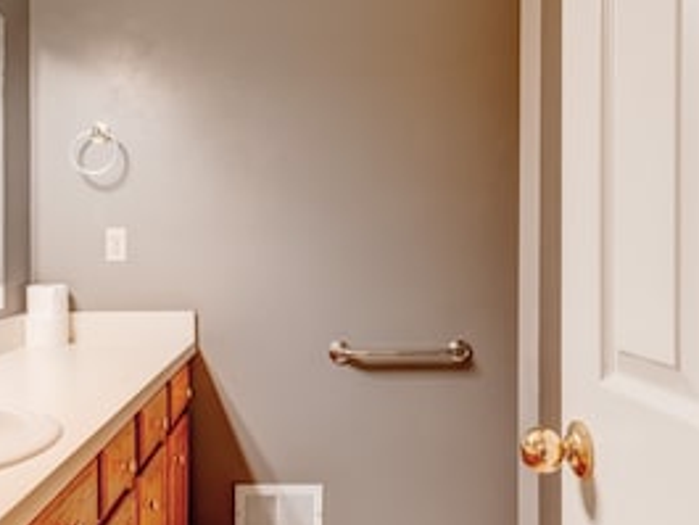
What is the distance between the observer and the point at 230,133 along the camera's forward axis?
236 centimetres

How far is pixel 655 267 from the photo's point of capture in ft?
2.23

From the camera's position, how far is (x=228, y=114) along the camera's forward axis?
92.6 inches

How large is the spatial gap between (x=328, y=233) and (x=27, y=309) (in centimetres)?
106

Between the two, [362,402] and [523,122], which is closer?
[523,122]

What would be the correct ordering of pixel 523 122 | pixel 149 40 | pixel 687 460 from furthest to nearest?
pixel 149 40 → pixel 523 122 → pixel 687 460

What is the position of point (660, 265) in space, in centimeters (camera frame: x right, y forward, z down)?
(29, 67, 0)

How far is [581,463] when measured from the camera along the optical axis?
32.6 inches

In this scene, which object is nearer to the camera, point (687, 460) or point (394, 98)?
point (687, 460)

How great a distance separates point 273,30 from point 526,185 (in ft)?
4.58

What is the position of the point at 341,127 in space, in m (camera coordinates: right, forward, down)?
(-0.04, 2.39, -0.48)

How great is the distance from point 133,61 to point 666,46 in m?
2.03

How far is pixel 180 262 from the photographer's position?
2371mm

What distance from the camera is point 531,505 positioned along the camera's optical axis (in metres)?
1.29

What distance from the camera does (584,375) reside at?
84 cm

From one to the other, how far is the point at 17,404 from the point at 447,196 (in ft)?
5.06

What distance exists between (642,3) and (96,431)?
108cm

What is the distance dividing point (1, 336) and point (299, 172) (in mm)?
1110

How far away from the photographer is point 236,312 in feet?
7.86

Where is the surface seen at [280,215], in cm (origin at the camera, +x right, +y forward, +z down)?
(-25, 239, -17)

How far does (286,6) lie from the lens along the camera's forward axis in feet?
7.70

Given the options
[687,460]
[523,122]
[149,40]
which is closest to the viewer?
[687,460]
